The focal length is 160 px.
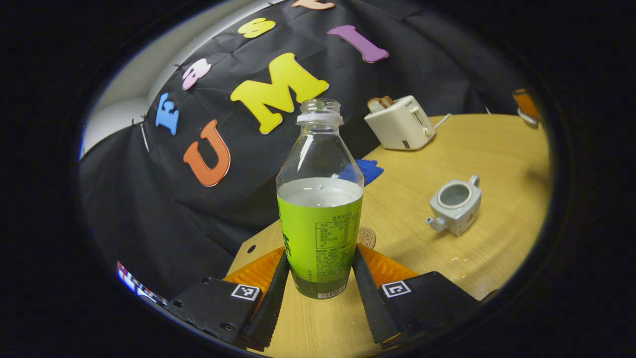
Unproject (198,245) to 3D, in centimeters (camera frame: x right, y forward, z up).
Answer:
(-62.1, 57.4, -38.2)

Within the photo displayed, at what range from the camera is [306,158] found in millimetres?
92

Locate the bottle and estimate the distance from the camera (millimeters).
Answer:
(319, 209), 84 millimeters

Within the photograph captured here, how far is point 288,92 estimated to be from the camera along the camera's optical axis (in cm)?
48.2

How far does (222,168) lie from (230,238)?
1.357 ft

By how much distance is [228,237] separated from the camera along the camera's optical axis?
676 millimetres

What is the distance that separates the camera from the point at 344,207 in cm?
8.6

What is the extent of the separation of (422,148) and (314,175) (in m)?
0.46

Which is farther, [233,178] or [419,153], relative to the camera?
[233,178]

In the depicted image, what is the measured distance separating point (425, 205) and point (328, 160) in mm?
257

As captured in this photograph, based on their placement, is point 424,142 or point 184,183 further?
point 184,183

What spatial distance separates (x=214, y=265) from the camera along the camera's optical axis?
0.58 meters

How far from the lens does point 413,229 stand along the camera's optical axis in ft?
0.72

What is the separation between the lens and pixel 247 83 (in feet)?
1.53

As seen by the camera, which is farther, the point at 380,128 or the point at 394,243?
the point at 380,128

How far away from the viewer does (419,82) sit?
0.44 meters

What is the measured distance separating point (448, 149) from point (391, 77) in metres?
0.42

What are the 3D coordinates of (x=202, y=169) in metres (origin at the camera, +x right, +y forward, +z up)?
(-0.529, 0.582, 0.059)

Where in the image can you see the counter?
[487, 148]

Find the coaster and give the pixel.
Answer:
(366, 237)
